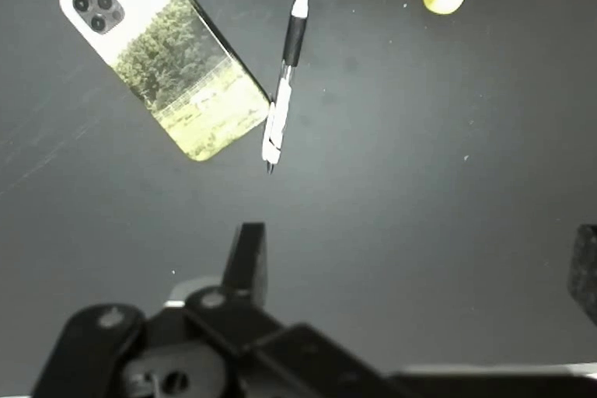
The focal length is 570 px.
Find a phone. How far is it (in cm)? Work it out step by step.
Pixel: (173, 50)
Endpoints: (125, 84), (209, 18)
Size in the image = √((209 − 125)² + (84 − 18)²) = 107 px
True size ≈ 7.6 cm
Distance = focal length × true size / size in the image = 570 × 7.6 / 107 = 40.5 cm
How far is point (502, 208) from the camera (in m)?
0.474
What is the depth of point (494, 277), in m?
0.504
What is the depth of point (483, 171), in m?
0.458
